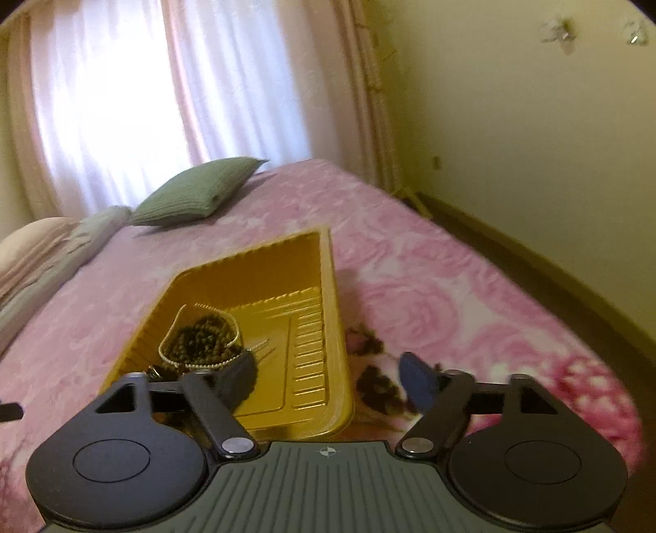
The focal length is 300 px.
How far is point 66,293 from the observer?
0.642 metres

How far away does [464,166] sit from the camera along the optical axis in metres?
1.512

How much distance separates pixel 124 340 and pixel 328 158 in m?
1.754

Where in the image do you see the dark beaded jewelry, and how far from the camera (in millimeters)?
(204,338), 295 millimeters

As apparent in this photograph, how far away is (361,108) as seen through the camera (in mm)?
1690

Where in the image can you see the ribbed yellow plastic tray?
[320,328]

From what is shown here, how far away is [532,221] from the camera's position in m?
1.142

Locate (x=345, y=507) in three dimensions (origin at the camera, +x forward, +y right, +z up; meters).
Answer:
(0.040, 0.003, -0.036)

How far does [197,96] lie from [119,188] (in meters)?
0.794

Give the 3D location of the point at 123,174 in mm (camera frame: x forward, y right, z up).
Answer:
(1586, -1351, 722)

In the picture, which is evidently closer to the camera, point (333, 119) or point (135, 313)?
point (135, 313)

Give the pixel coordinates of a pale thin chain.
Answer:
(172,332)

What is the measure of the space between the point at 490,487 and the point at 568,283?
139.6cm

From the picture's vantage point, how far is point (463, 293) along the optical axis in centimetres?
29.5

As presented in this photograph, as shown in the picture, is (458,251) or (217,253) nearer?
(458,251)

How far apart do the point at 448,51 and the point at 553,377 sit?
1673mm

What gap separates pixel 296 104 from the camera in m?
1.648

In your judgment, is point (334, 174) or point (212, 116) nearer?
point (334, 174)

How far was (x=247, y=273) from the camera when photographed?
357 millimetres

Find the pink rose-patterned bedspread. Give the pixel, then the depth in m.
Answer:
[471, 295], 0.288 m

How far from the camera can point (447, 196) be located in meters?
1.792
